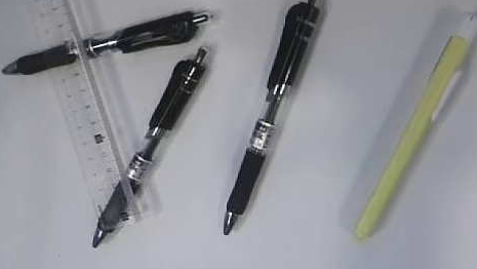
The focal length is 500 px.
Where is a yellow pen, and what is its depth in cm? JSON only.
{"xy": [445, 75], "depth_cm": 24.8}
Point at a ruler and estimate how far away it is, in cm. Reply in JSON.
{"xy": [78, 90], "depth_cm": 32.2}
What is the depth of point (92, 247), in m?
0.34
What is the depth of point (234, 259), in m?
0.31
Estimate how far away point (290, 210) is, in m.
0.30
